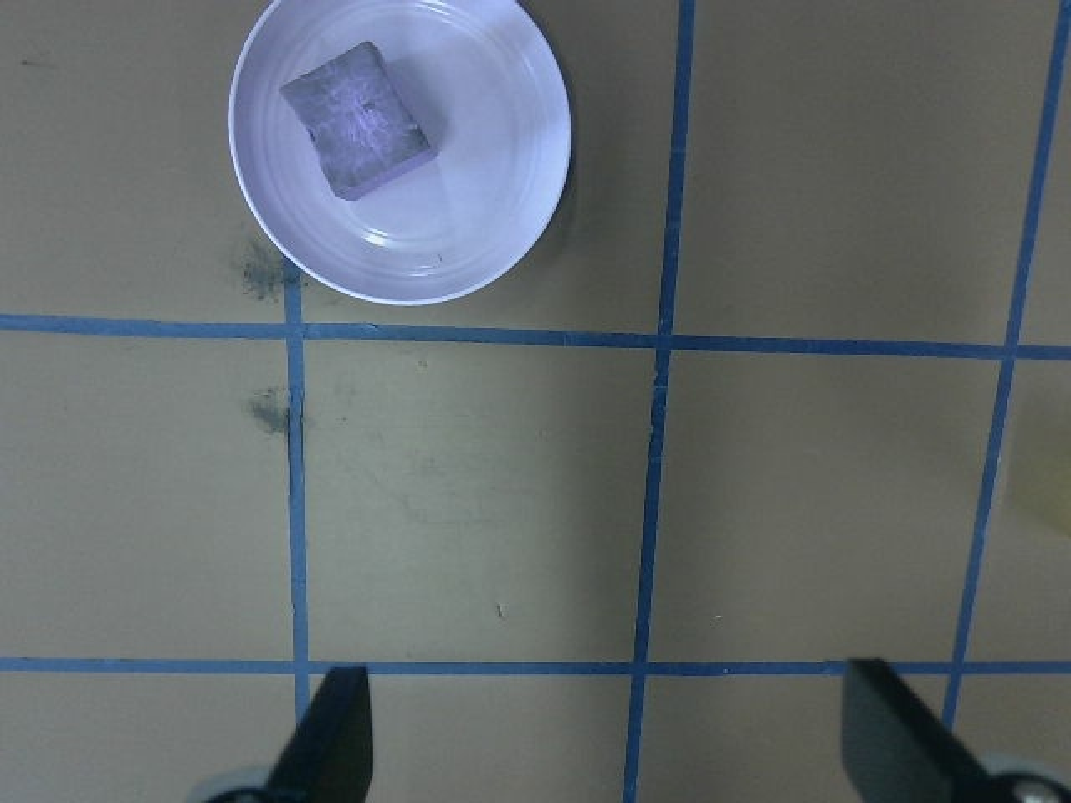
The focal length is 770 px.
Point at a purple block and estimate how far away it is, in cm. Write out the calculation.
Location: (365, 134)
Endpoints: (326, 64), (387, 179)
Size in the image = √((387 − 326)² + (179 − 64)²) = 130 px
Real size ≈ 6.6 cm
Distance = focal length × real size / size in the image = 770 × 6.6 / 130 = 39.1 cm
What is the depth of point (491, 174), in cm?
48.3
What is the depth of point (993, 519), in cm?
55.5
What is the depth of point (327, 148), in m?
0.419
